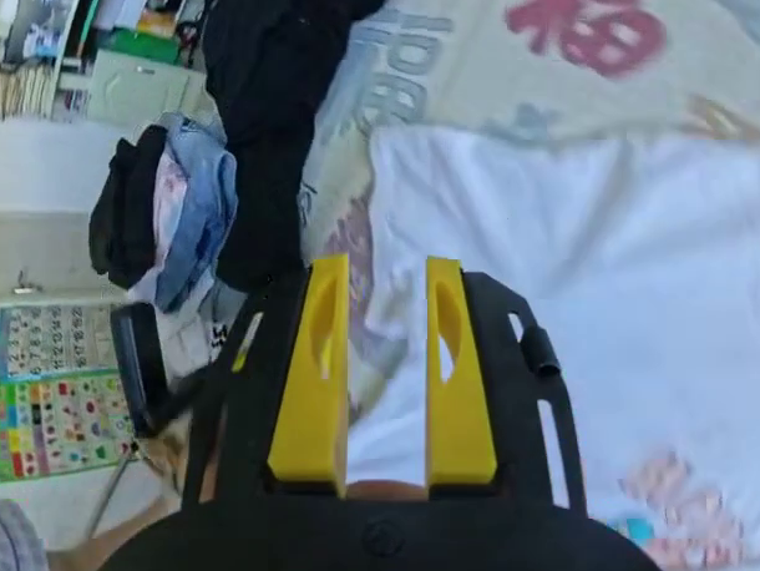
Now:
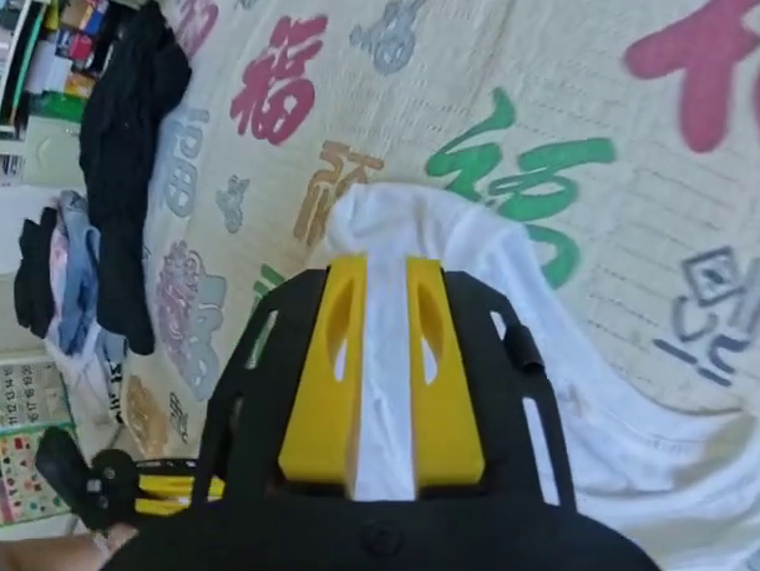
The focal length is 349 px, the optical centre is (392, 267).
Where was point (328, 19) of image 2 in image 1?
out of view
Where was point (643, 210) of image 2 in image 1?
out of view
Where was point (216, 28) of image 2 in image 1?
out of view
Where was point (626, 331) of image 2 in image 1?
out of view
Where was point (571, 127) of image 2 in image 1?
out of view
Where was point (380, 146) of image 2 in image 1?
out of view
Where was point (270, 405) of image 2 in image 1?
on the gripper
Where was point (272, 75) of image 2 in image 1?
out of view
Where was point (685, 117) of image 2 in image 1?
out of view
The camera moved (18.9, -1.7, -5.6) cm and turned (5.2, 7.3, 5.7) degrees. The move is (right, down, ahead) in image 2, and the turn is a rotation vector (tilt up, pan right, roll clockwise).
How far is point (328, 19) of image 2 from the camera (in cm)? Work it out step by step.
In image 1: out of view, so can't triangulate
Depth ≈ 22.7 cm
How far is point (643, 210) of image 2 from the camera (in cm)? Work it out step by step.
In image 1: out of view, so can't triangulate
Depth ≈ 12.9 cm
